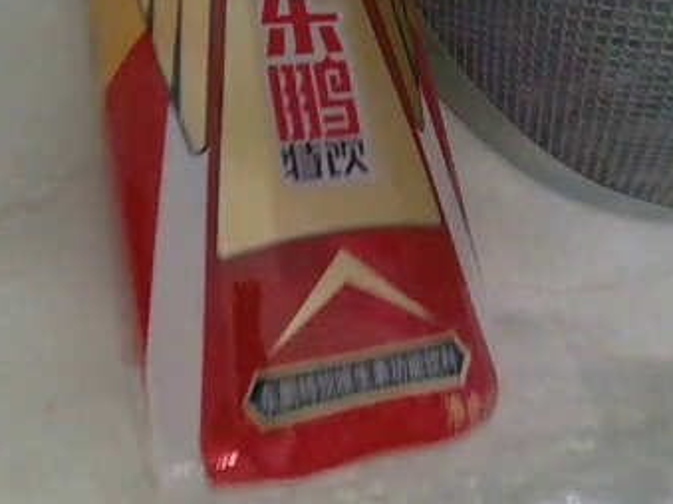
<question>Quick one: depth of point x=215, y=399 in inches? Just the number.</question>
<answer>4.8</answer>
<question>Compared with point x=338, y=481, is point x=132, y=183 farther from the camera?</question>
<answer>no</answer>
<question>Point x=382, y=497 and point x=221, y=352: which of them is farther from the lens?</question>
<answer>point x=382, y=497</answer>
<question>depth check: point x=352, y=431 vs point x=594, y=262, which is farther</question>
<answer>point x=594, y=262</answer>
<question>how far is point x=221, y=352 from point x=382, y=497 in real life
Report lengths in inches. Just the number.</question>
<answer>3.5</answer>
